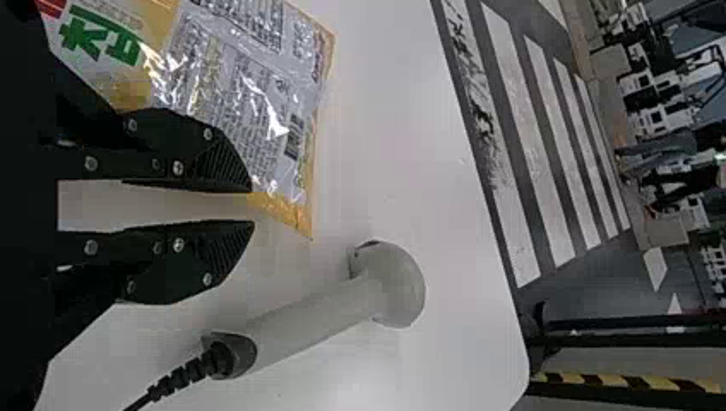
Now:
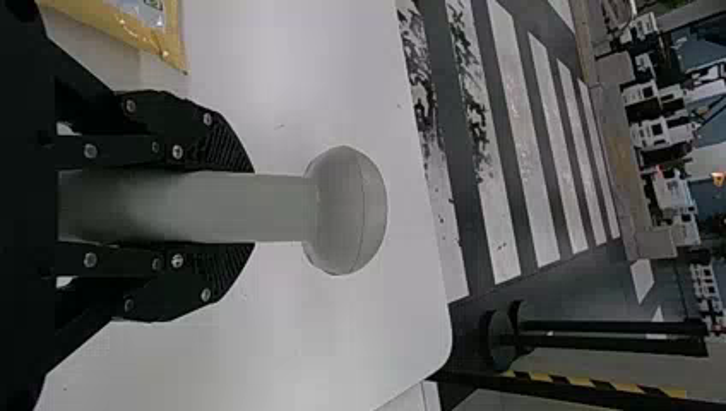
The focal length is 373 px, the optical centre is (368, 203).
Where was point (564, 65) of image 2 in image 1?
[560, 63]
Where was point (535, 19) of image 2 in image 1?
[527, 20]
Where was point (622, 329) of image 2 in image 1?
[647, 324]
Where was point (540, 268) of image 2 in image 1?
[557, 267]
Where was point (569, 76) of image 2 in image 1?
[566, 73]
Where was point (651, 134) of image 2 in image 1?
[651, 122]
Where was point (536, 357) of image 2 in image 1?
[564, 356]
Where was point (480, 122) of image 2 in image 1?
[488, 130]
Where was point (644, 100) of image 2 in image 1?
[641, 89]
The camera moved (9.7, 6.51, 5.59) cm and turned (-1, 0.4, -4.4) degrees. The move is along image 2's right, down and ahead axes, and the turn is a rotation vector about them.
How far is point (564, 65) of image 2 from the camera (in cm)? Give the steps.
In image 1: (560, 63)
Lens distortion: small
With the camera's turn undone = (560, 63) rotated by (1, -0.4, 4.4) degrees = (568, 71)
Parallax in y = 71 − 65 = 6 px, too small to triangulate
Depth by eye ≈ 456.6 cm
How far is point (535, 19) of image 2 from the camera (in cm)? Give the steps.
In image 1: (527, 20)
Lens distortion: small
With the camera's turn undone = (527, 20) rotated by (1, -0.4, 4.4) degrees = (539, 25)
Parallax in y = 25 − 19 = 6 px, too small to triangulate
Depth by eye ≈ 396.5 cm
